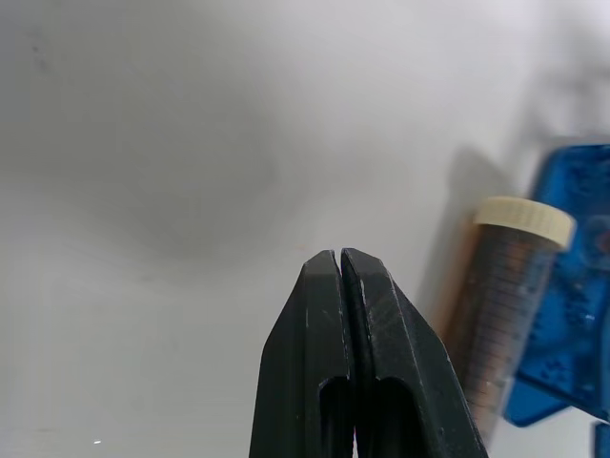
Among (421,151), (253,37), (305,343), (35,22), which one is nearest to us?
(305,343)

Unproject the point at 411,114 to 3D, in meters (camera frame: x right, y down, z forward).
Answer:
(0.042, -0.046, 0.149)

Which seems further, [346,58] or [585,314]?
[585,314]

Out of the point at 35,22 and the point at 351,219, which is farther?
the point at 351,219

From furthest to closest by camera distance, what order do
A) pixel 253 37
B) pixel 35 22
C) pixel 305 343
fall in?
pixel 253 37 > pixel 35 22 > pixel 305 343

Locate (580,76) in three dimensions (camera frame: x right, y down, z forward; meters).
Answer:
(0.140, -0.078, 0.189)

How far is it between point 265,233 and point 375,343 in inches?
2.83

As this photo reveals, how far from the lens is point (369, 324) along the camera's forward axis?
0.066m

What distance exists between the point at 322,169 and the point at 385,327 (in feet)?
0.261

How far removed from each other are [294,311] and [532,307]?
0.126m

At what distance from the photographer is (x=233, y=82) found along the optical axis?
0.120 meters

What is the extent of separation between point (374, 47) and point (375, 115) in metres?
0.025

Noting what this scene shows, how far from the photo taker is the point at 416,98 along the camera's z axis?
5.86 inches

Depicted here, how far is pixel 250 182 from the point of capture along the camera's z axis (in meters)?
0.125

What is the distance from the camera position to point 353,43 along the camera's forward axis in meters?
0.135

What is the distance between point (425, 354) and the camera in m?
0.063

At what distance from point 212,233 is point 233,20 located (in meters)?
0.067

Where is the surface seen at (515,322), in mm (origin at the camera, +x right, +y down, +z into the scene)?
(85, 37, 151)

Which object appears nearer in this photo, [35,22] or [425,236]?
[35,22]

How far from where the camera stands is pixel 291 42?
0.126 m

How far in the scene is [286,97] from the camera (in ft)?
0.417

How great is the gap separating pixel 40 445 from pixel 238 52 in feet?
0.428

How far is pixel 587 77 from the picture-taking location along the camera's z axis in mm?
191
